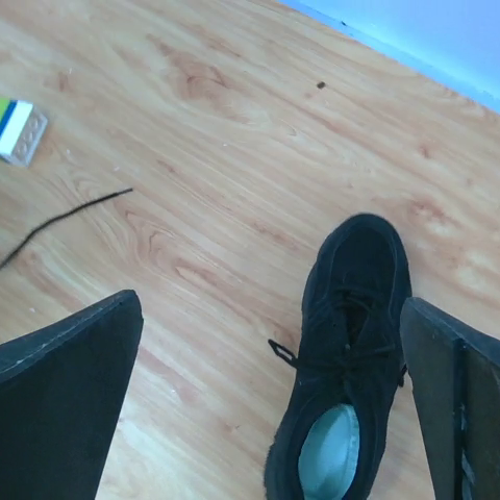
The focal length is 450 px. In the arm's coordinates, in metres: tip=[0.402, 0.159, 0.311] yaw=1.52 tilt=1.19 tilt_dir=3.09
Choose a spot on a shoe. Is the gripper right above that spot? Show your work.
Shoe: at (329, 442)
Going straight down, the gripper lands at: (284, 360)
Error right in the picture ≈ 0.035 m
Error up in the picture ≈ -0.064 m
Picture right, in the arm's axes = (cos(yaw), sin(yaw)) = (cos(1.52), sin(1.52)) = (0.051, 0.999)
Picture up, in the arm's axes = (-sin(yaw), cos(yaw)) = (-0.999, 0.051)
Move = error right * picture right + error up * picture up = 0.035 * (0.051, 0.999) + (-0.064) * (-0.999, 0.051) = (0.066, 0.032) m
New position = tip + move = (0.402, 0.159) + (0.066, 0.032) = (0.468, 0.191) m
Distance to move = sqrt(0.066^2 + 0.032^2) = 0.073 m
Lined up (within 0.02 m)? 0.073 >= 0.02, so no
